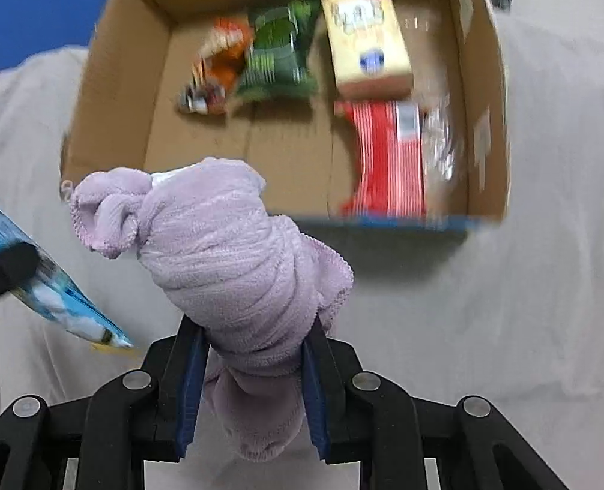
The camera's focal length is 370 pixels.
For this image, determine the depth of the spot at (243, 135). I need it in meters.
Roughly 0.357 meters.
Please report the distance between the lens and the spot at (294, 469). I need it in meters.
Roughly 0.304 meters.
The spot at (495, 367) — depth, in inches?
Roughly 10.9 inches.
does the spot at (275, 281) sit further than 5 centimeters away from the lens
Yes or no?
Yes.
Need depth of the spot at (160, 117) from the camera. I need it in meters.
Roughly 0.381 meters.
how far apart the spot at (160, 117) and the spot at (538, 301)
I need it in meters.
Roughly 0.433 meters.
